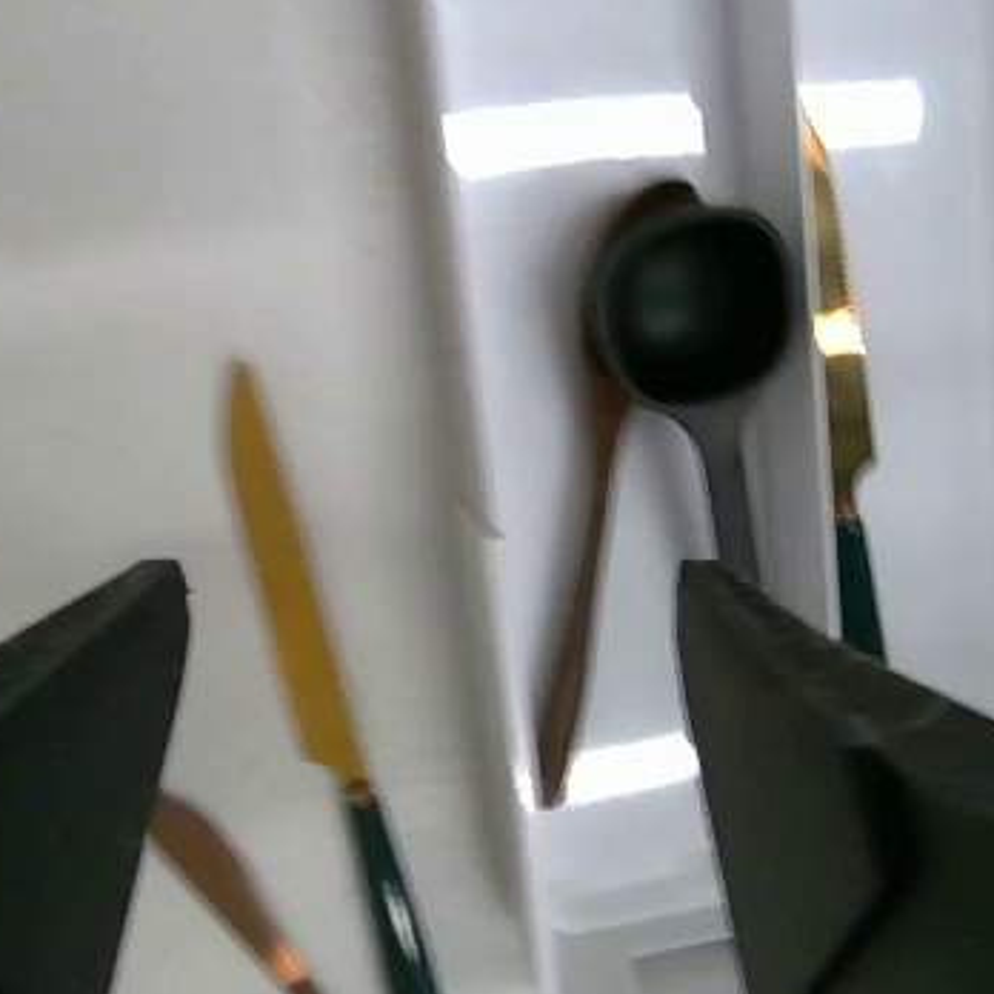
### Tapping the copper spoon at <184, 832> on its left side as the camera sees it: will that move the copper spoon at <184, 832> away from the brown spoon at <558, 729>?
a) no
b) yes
a

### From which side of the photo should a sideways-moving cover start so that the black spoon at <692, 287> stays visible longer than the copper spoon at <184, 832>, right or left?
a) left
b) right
a

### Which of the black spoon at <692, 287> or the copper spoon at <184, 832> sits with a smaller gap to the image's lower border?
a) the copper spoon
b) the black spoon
a

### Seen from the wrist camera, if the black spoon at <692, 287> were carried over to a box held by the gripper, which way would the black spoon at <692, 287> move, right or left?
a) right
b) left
b

